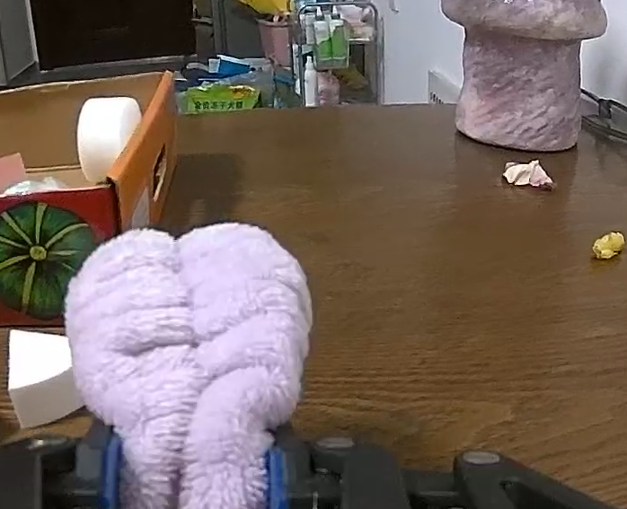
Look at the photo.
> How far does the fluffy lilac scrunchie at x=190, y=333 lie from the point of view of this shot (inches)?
Roughly 5.0 in.
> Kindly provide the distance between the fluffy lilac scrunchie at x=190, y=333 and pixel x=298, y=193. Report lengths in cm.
roughly 31.8 cm
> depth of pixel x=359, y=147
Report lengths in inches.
Maybe 20.6 in.
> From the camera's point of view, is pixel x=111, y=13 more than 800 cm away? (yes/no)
No.
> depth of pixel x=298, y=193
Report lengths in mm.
Maybe 441 mm.
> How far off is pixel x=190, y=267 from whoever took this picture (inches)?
About 5.5 in.
